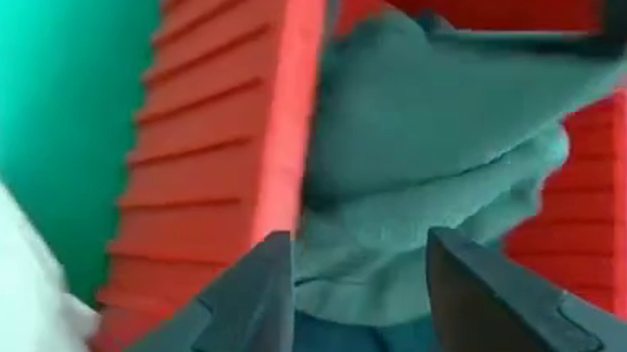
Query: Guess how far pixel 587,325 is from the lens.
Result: 0.066 m.
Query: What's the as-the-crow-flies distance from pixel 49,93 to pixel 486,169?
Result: 0.296 m.
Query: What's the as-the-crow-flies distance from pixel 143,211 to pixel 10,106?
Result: 0.106 m.
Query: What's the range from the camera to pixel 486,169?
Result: 0.352 m.
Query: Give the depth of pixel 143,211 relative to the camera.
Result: 0.337 m.
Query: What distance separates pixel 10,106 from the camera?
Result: 0.325 m.
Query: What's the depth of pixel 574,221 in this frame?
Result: 0.530 m.
